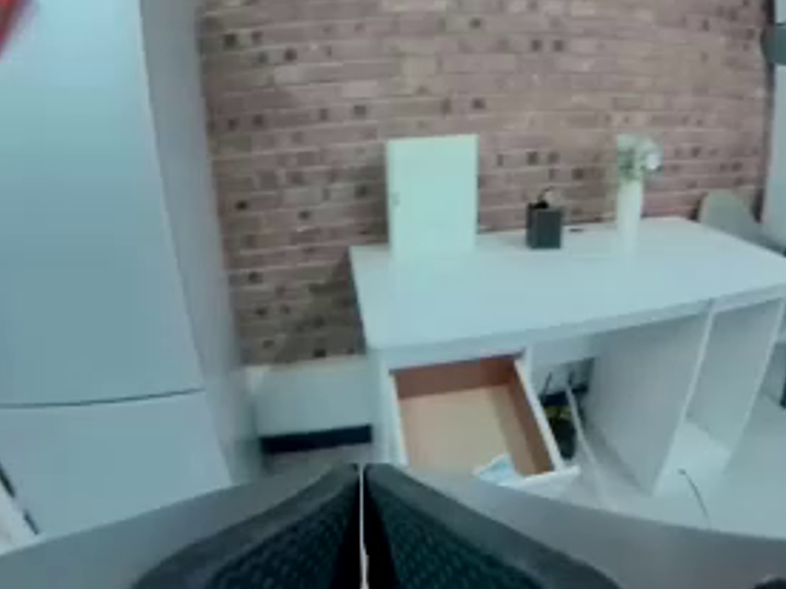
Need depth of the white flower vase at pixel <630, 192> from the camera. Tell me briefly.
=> 1174 mm, roughly.
